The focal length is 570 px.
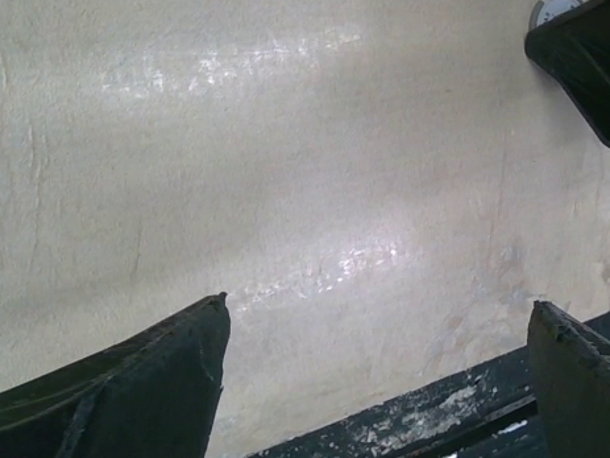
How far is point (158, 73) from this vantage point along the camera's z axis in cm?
21.6

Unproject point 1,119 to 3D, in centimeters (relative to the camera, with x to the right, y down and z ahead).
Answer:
(-9.8, -3.6, 20.5)

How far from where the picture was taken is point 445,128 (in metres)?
0.255

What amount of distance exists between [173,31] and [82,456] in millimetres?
166

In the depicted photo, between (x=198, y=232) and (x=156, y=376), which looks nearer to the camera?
(x=156, y=376)

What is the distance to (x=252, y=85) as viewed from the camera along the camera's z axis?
0.226 metres

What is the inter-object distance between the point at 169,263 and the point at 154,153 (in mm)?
42

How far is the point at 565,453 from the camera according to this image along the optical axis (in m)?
0.106

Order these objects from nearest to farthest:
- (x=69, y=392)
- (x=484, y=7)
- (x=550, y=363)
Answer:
(x=69, y=392) → (x=550, y=363) → (x=484, y=7)

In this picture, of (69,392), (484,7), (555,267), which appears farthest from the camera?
(555,267)

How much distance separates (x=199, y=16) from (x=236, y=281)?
0.102 m

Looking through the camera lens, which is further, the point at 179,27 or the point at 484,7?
the point at 484,7

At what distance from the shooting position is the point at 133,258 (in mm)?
224

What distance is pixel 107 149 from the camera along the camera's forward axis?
0.215 m

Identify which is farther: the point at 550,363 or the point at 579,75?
the point at 579,75

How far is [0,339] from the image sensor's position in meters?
0.216

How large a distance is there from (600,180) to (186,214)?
217 mm

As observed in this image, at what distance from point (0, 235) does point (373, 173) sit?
0.139 metres

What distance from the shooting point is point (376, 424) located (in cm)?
26.9

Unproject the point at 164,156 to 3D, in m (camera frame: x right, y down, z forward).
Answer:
(-0.051, -0.027, 0.221)

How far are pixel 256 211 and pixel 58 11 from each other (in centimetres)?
9.6

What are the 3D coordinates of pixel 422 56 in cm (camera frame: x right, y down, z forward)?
(5.2, -7.7, 24.6)

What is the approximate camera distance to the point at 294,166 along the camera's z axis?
0.237m
